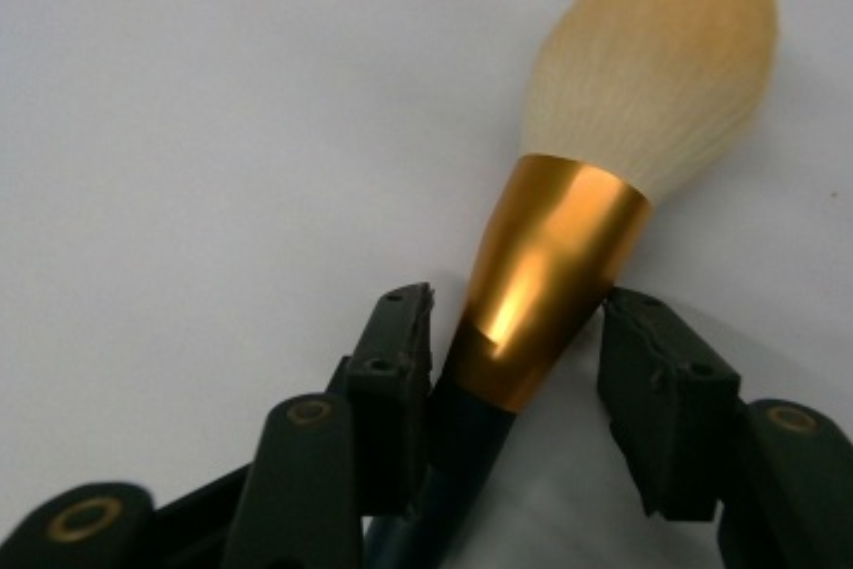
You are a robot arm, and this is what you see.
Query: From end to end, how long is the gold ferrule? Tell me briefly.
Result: Estimated 1.6 inches.
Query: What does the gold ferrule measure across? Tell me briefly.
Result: 0.8 inches or so.
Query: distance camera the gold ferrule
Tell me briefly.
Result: Depth: 3.2 inches.
